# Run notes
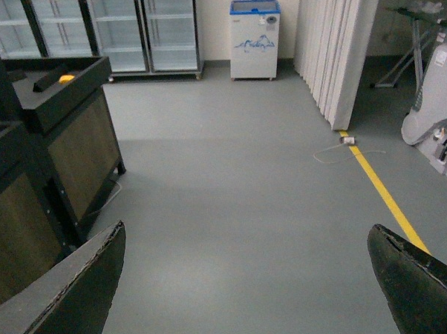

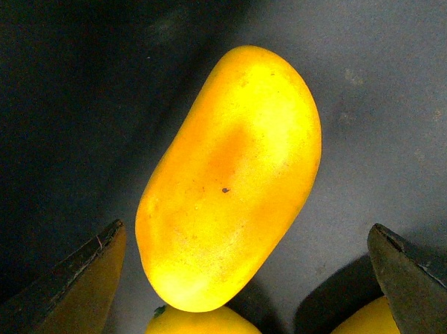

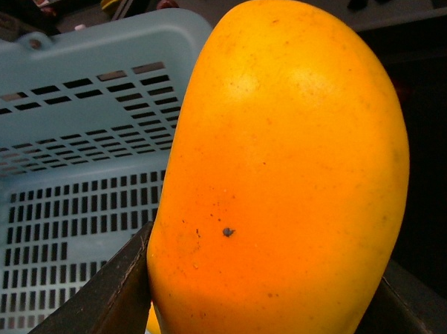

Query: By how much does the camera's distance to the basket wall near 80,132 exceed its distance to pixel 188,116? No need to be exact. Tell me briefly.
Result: Estimated 23 centimeters.
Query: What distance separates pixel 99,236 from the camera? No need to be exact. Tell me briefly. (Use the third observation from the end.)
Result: I'd say 9 centimeters.
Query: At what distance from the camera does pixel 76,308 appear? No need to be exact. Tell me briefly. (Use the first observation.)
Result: The depth is 7 centimeters.
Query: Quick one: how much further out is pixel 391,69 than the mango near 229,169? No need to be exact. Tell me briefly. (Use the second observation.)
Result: Pixel 391,69 sits 2 centimeters further back.
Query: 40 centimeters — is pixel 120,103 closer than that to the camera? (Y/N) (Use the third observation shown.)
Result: Y
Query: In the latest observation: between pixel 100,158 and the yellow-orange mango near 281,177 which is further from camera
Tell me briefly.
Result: Pixel 100,158 is the farther one.
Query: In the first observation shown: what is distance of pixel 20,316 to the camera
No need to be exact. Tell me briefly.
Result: About 6 centimeters from the camera.
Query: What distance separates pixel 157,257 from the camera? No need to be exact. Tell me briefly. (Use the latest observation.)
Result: 7 centimeters from the camera.
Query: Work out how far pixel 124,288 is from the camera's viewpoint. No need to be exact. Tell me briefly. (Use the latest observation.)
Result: It's roughly 7 centimeters from the lens.
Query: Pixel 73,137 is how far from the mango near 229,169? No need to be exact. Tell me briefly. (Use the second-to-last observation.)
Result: 11 centimeters or so.
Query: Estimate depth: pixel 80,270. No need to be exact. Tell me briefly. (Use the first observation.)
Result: Roughly 7 centimeters.
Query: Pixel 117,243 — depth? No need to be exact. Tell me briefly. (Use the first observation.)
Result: Depth: 9 centimeters.
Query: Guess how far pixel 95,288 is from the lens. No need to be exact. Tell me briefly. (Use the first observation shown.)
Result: Maybe 8 centimeters.
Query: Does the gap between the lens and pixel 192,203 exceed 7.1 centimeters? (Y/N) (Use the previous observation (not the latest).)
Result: Y
